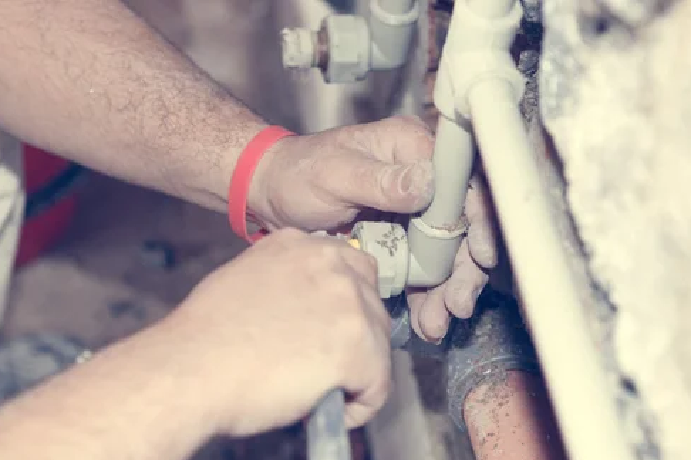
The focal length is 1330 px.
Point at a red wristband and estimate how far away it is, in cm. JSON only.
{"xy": [246, 178], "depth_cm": 91.5}
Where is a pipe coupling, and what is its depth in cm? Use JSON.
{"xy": [386, 254], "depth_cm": 80.3}
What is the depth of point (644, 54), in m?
0.617
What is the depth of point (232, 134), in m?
0.952
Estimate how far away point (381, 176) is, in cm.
79.7
